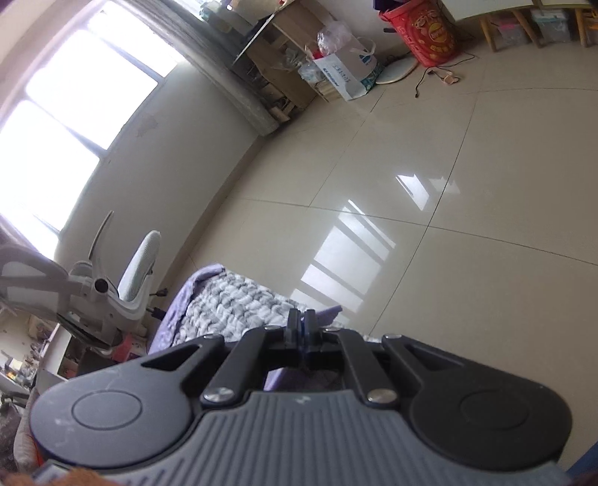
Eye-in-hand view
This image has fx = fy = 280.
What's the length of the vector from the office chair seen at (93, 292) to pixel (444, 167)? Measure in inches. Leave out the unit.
45.7
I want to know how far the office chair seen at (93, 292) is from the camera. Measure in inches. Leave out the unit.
28.4
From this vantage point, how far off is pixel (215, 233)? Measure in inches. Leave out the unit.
77.0
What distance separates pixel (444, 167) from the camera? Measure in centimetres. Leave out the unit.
70.8
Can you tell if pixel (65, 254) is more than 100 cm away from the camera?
yep
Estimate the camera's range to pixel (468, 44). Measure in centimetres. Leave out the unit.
88.5
